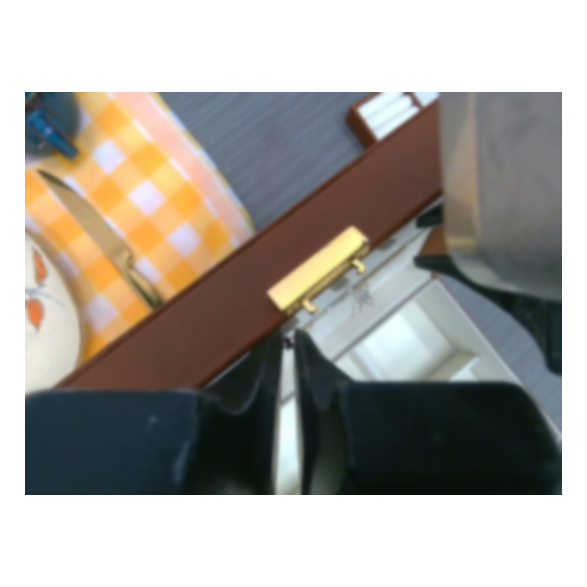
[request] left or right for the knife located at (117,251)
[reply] It's left for the knife located at (117,251).
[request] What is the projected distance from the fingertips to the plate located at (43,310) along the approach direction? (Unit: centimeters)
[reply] 9.1 cm along the approach axis.
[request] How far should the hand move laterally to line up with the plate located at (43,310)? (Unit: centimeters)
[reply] 21.5 cm to the left, more or less.
